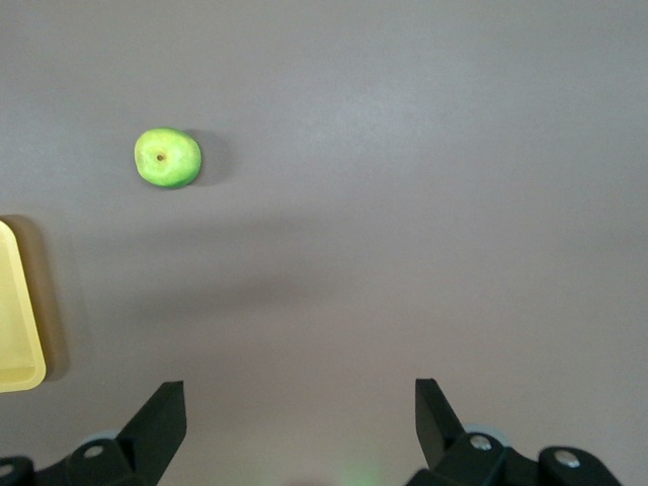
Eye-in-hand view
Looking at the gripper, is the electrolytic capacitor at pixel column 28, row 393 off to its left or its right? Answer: Not in view.
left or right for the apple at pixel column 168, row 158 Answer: left
